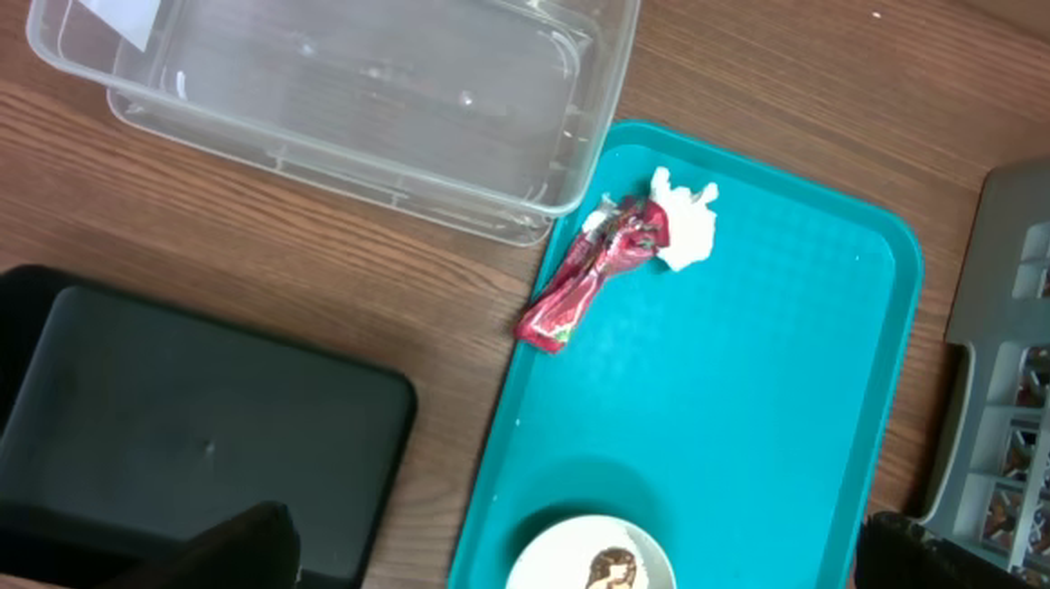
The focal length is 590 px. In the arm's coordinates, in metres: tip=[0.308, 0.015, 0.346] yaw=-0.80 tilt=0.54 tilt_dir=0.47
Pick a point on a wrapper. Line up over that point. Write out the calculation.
Wrapper: pixel (582, 280)
Going straight down, the gripper lands at: (493, 397)
Error right in the picture ≈ 0.060 m
Error up in the picture ≈ 0.085 m
Picture right, in the arm's axes = (cos(yaw), sin(yaw)) = (cos(-0.80), sin(-0.80)) = (0.697, -0.717)
Picture up, in the arm's axes = (-sin(yaw), cos(yaw)) = (0.717, 0.697)
Move = error right × picture right + error up × picture up = 0.060 × (0.697, -0.717) + 0.085 × (0.717, 0.697) = (0.103, 0.016) m
Goal = tip + move = (0.308, 0.015) + (0.103, 0.016) = (0.411, 0.031) m
Distance to move = √(0.103² + 0.016²) = 0.104 m
Lined up before moving (within 0.02 m)? 0.104 ≥ 0.02, so no
